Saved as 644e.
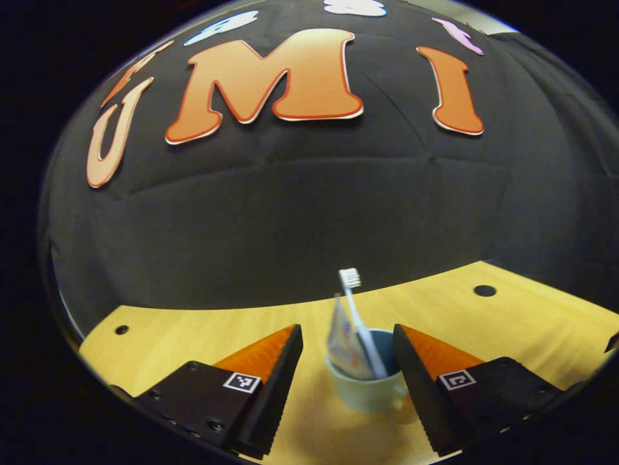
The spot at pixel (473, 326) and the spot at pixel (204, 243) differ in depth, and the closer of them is the spot at pixel (473, 326).
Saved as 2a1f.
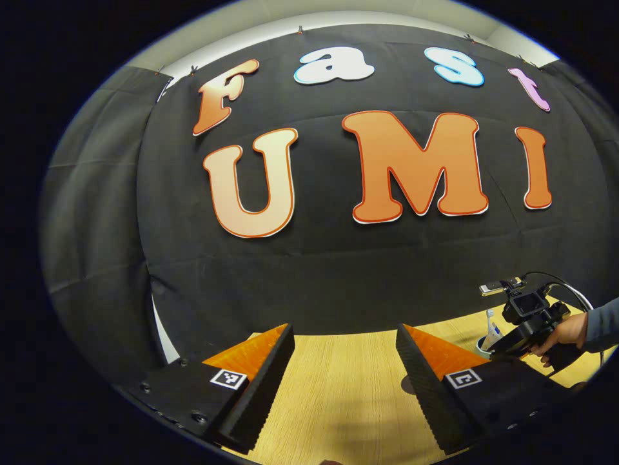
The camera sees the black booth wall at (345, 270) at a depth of 56 cm.
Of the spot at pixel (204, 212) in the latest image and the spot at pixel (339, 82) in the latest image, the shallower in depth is the spot at pixel (339, 82) in the latest image.
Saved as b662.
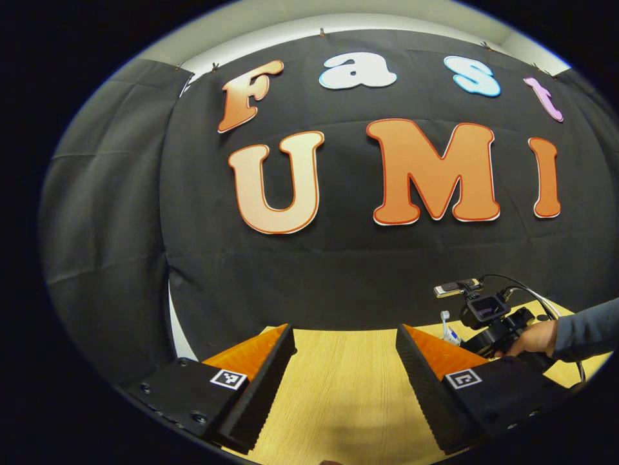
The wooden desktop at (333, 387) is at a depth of 39 cm.
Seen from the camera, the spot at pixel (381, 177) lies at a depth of 50 cm.
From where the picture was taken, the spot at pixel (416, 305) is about 56 cm away.
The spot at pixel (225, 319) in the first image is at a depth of 42 cm.
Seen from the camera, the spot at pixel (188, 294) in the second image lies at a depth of 68 cm.
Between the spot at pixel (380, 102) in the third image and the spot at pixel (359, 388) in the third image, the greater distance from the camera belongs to the spot at pixel (380, 102) in the third image.
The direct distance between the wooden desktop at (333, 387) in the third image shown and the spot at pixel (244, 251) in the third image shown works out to 55 cm.
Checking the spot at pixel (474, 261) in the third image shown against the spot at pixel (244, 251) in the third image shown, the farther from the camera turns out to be the spot at pixel (244, 251) in the third image shown.
